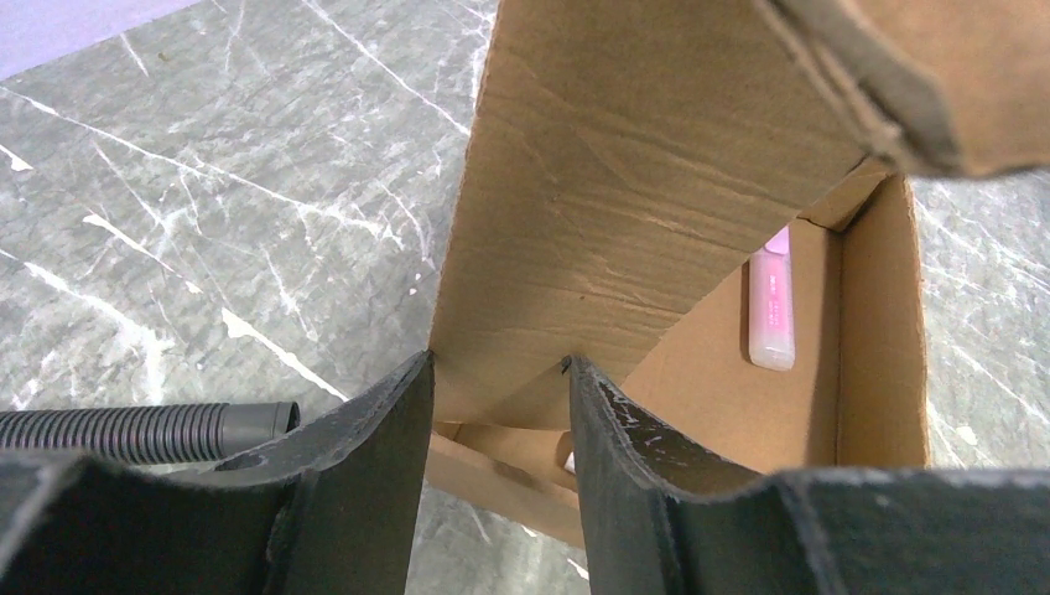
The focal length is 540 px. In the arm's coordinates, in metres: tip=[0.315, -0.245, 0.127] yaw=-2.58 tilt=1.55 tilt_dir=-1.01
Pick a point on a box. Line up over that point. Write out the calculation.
Box: at (687, 123)
Going straight down, the gripper lands at: (501, 363)
Gap right in the image ≈ 0.026 m
Gap up in the image ≈ -0.005 m (as if seen from straight overhead; perspective puts the point's pixel above the landing spot)
Image right, in the arm's axes = (cos(yaw), sin(yaw)) = (cos(-2.58), sin(-2.58)) = (-0.846, -0.533)
Image up, in the arm's axes = (-sin(yaw), cos(yaw)) = (0.533, -0.846)
Move = gap right × image right + gap up × image up = 0.026 × (-0.846, -0.533) + (-0.005) × (0.533, -0.846) = (-0.025, -0.010) m
New position = tip + move = (0.315, -0.245) + (-0.025, -0.010) = (0.290, -0.255) m
Distance to move = √((-0.025)² + (-0.010)²) = 0.027 m
Lined up already (within 0.02 m)? 0.027 ≥ 0.02, so no
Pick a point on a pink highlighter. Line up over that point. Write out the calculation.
Pink highlighter: at (770, 319)
Going straight down, the gripper lands at: (501, 363)
Gap right in the image ≈ 0.149 m
Gap up in the image ≈ 0.094 m
Image right, in the arm's axes = (cos(yaw), sin(yaw)) = (cos(-2.58), sin(-2.58)) = (-0.846, -0.533)
Image up, in the arm's axes = (-sin(yaw), cos(yaw)) = (0.533, -0.846)
Move = gap right × image right + gap up × image up = 0.149 × (-0.846, -0.533) + 0.094 × (0.533, -0.846) = (-0.076, -0.159) m
New position = tip + move = (0.315, -0.245) + (-0.076, -0.159) = (0.239, -0.404) m
Distance to move = √((-0.076)² + (-0.159)²) = 0.176 m
Lined up already (within 0.02 m)? 0.176 ≥ 0.02, so no
